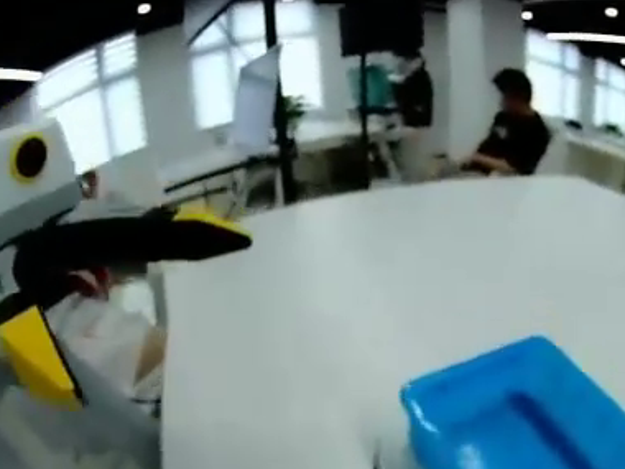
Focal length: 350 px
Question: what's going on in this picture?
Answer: a robot's black and yellow gripper is beside a white table with a blue plastic container on it, in a bright room where someone in dark clothes sits in the background.

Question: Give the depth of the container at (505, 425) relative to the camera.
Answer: approximately 0.19 metres

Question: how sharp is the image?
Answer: pretty blurry and low-res

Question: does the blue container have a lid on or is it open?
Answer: it's open at the top.

